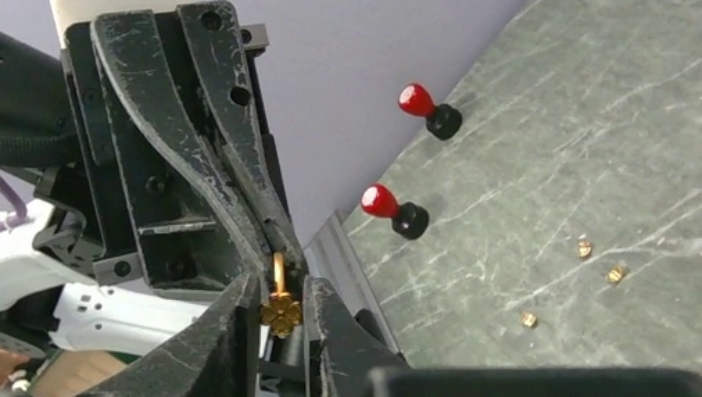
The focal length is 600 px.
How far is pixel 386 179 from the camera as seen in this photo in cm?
80.8

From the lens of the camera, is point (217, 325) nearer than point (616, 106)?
Yes

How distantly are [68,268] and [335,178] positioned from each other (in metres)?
0.489

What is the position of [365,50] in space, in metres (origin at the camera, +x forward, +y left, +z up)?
(0.747, -0.016, 0.181)

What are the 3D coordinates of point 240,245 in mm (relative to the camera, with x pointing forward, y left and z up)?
(166, 31, -13)

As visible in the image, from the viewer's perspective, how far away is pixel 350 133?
31.51 inches

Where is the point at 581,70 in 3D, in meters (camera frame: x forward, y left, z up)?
(0.625, -0.231, 0.129)

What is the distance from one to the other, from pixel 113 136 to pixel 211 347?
0.138m

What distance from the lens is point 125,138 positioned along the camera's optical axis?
20.7 centimetres

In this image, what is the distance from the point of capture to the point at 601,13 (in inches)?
25.31

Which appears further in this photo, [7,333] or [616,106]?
[616,106]

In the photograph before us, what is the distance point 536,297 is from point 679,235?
4.92 inches

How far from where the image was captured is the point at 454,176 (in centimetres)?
70.3

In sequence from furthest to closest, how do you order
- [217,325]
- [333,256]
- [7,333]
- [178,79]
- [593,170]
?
[333,256], [593,170], [7,333], [178,79], [217,325]

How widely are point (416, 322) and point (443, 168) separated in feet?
0.628

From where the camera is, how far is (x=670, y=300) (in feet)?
1.473

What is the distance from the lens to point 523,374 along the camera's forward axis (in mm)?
36

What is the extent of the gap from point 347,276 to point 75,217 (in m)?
0.463

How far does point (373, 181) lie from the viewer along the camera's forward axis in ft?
2.782

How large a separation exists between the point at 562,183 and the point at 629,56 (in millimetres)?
137

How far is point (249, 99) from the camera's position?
0.207 metres

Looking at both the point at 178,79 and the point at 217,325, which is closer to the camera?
the point at 217,325

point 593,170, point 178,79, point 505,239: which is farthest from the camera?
point 505,239
